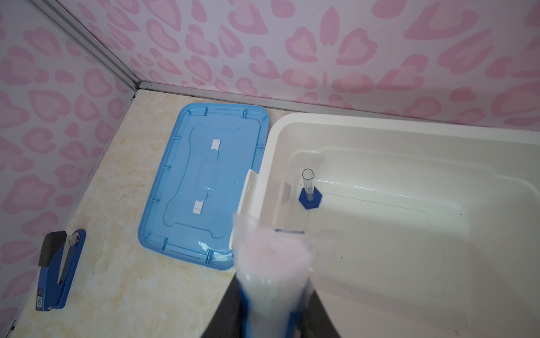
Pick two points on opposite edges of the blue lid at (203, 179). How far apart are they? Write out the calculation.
True span ≈ 34.1 cm
Opposite edges: (182, 259), (225, 103)
Apparent span = √((225 − 182)² + (259 − 103)²) = 162 px
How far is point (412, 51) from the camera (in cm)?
28.1
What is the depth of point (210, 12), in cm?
32.6
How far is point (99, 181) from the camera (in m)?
0.496
